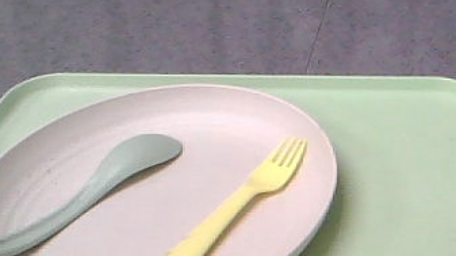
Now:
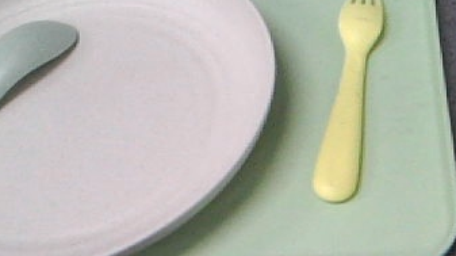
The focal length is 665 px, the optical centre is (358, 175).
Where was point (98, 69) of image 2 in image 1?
[198, 177]
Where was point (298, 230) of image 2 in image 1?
out of view
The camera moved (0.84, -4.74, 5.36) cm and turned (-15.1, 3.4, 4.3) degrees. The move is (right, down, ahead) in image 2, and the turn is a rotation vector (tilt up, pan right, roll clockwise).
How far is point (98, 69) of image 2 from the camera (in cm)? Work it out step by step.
Same point in image 1: (198, 177)
Lens distortion: small
Corrected for the turn = (198, 177) rotated by (15.1, -3.4, -4.3) degrees = (143, 11)
Parallax in y = 11 - 69 = -58 px
Pixels from centre = 11 - 175 = -164 px
Depth = (focal length × move down - pixels from centre × move ahead) / parallax = (665 × (-4.74) - (-164) × 5.36) / (-58) = (-3152.1 - (-879.04)) / (-58) = -2273.06 / (-58) = 39.2 cm
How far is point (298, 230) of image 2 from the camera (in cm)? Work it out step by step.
Same point in image 1: out of view, so can't triangulate
Depth by eye ≈ 31.8 cm
